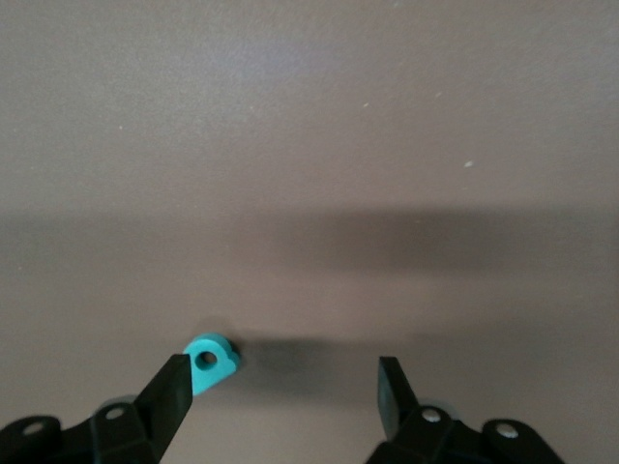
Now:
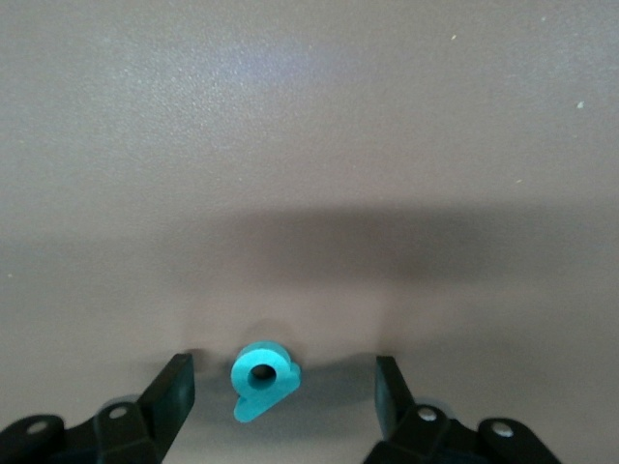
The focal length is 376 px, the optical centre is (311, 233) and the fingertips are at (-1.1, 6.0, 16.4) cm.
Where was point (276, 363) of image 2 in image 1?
[218, 351]
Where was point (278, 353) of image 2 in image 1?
[219, 344]
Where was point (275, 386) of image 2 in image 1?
[215, 369]
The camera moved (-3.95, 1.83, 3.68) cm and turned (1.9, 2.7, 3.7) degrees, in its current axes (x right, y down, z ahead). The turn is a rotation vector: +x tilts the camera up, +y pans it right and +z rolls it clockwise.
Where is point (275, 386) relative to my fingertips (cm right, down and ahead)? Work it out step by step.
In image 1: (215, 369)
Lens distortion: small
Corrected for the turn = (215, 369) rotated by (-1.9, -2.7, -3.7) degrees = (204, 392)
Disparity in x = 204 − 275 = -71 px
Pixels from centre = 204 − 311 = -107 px
Depth = (focal length × move right − pixels from centre × move ahead) ÷ disparity = (376 × (-3.95) − (-107) × 3.68) ÷ (-71) = (-1485.2 − (-393.76)) ÷ (-71) = -1091.44 ÷ (-71) = 15.4 cm
Right of the camera = (x − centre x) × depth ÷ focal length = (275 − 311) × 15.4 ÷ 376 = -1.5 cm
Down from the camera = (y − centre y) × depth ÷ focal length = (386 − 233) × 15.4 ÷ 376 = 6.3 cm
Offset = (right, down, depth) − fingertips = (-1.5, 6.3, 15.4) − (-1.1, 6.0, 16.4) = (-0.4, 0.3, -1.0) cm
If I closed now, would that point be between the fingertips? yes
